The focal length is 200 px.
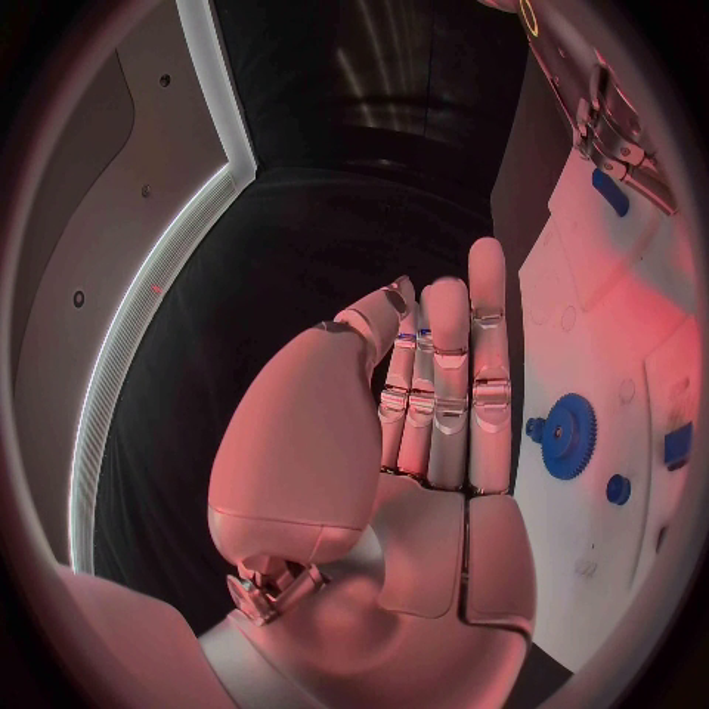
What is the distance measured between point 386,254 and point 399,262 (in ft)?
0.186

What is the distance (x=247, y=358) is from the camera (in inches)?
25.74

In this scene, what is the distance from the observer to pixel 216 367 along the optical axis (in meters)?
0.659

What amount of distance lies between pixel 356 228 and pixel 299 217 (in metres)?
0.307

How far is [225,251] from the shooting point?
0.877 meters

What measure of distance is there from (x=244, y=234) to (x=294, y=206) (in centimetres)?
29.7

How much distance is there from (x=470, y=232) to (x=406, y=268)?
1.107 feet

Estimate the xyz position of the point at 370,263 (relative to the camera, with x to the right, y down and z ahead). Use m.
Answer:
(0.049, -0.265, 0.704)

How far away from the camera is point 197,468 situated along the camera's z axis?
0.542 meters

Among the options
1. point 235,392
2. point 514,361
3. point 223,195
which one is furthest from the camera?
point 223,195

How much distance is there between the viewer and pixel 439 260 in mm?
672

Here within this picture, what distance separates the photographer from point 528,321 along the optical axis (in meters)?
0.226

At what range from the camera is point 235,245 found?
2.874 feet

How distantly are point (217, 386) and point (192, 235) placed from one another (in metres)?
0.931

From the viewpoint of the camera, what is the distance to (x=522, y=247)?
10.49 inches

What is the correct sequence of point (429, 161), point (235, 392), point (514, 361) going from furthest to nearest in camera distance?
point (429, 161), point (235, 392), point (514, 361)

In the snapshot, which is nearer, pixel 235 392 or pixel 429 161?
pixel 235 392

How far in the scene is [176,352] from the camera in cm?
70.6

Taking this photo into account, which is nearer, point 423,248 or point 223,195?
point 423,248

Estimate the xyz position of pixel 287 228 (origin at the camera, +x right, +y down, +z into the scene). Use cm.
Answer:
(-32.8, -47.6, 84.1)

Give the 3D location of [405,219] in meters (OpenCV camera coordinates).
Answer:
(0.205, -0.454, 0.755)

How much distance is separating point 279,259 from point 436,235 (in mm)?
653

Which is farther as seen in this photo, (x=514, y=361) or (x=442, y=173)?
(x=442, y=173)
